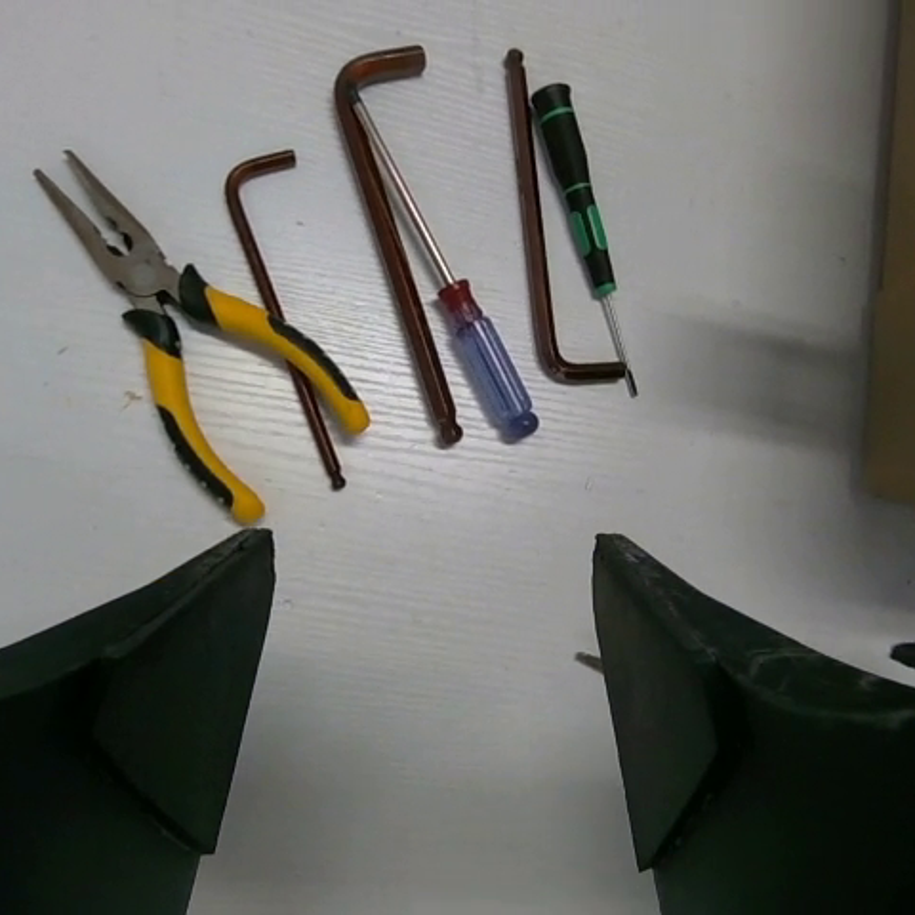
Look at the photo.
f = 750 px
Question: Quick one: left or right to back the gripper off from the long hex key at pixel 283,161?
Answer: Right

Question: To head to the green-black screwdriver at pixel 553,100, should the yellow-handled pliers at pixel 142,271 move down or up in the image?
Answer: Up

Question: Which way across the photo must the green-black screwdriver at pixel 553,100 be dragged so that it reaches the yellow-handled pliers at pixel 142,271? Answer right or left.
Answer: Left

Question: If the gripper moves 40 centimeters straight forward, do its fingertips undershoot the position level with the long hex key at pixel 283,161? Yes or no?
Answer: No

